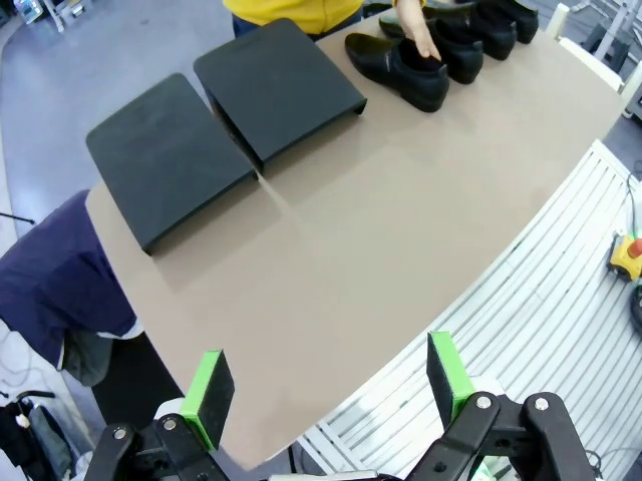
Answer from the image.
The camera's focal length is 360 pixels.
(1) What's the range from the camera to point (x=219, y=144), in metres? Just the number.
Solution: 0.550
(2) Would point (x=428, y=148) be more than 1 metre from the camera in this shot? Return a boolean.
Solution: false
(3) From the camera, how far is point (x=602, y=175), in metres? Just the number.
Solution: 0.754
(4) Work out how far point (x=223, y=323) is from the camera's viewpoint. I need it in metres. Just the number.
Solution: 0.527
(5) So how far away from us is point (x=420, y=73) in this picture, in metres? Just the number.
Solution: 0.591
(6) I'd like the distance from the camera to point (x=495, y=28). I need it in metres. Just the number.
Solution: 0.670
(7) How far off is point (x=219, y=144) from point (x=416, y=282), in metres? Just the number.
Solution: 0.376
